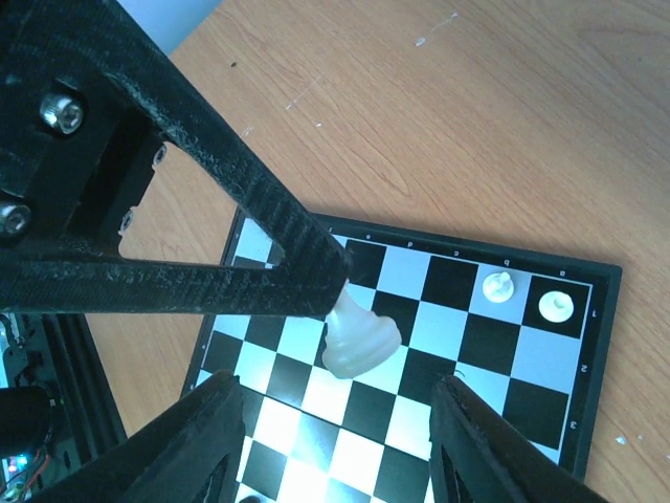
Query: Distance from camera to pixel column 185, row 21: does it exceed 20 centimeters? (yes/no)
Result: Yes
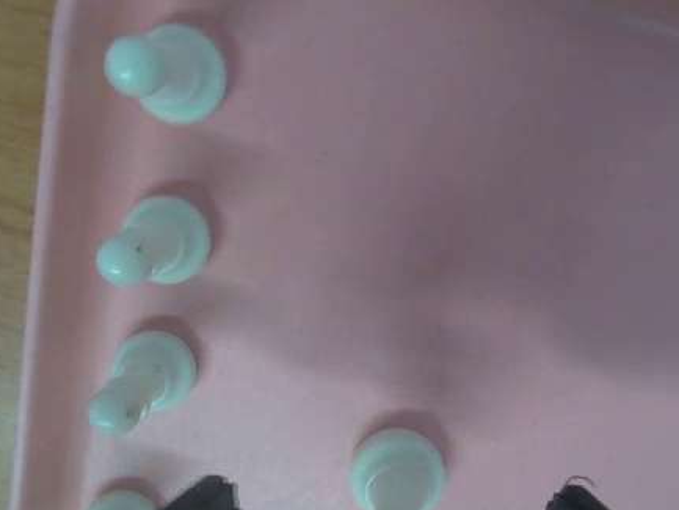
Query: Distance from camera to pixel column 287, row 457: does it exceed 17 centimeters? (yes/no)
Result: No
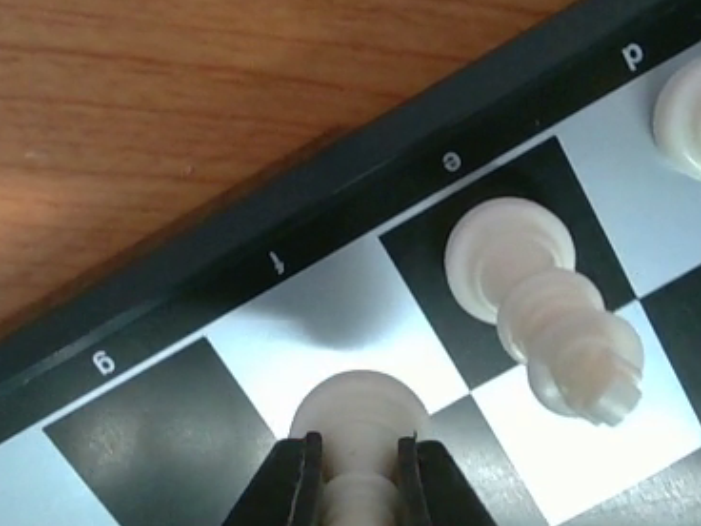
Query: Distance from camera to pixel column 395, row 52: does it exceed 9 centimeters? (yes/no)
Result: Yes
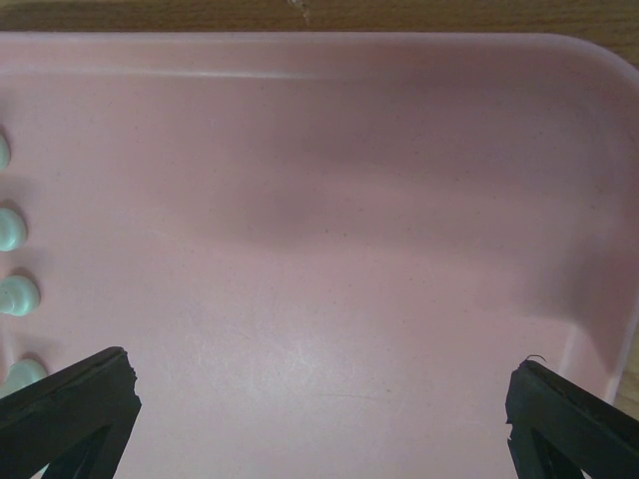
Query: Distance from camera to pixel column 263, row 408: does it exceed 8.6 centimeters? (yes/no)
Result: Yes
